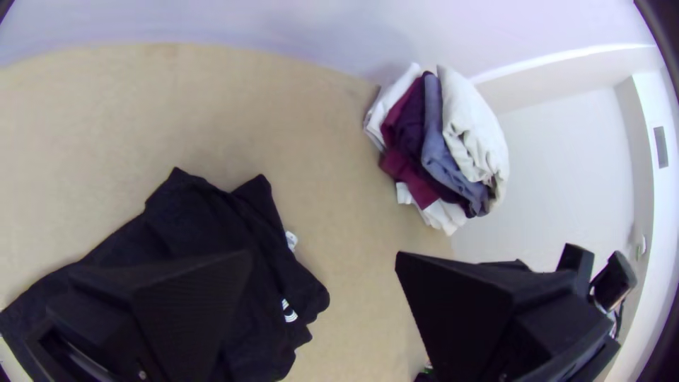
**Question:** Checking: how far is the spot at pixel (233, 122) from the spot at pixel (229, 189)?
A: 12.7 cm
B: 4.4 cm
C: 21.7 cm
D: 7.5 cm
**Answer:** D

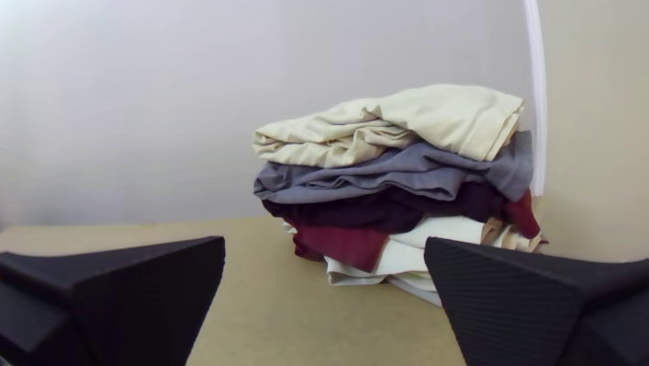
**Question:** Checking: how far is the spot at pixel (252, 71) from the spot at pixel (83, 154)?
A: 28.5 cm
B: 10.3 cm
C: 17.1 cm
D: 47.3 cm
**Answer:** D

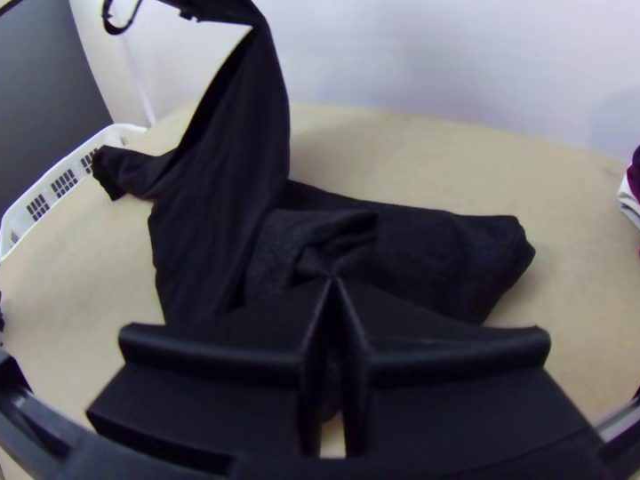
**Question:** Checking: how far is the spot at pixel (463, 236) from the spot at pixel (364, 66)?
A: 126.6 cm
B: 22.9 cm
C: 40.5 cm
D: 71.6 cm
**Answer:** C

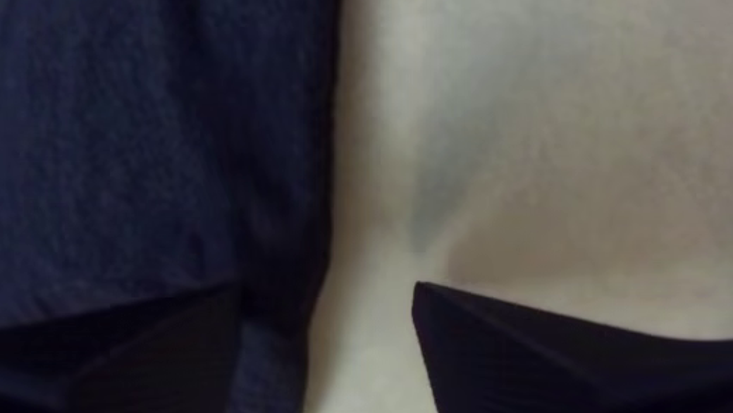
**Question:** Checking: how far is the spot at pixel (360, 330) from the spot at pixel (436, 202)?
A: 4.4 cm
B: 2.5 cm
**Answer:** A

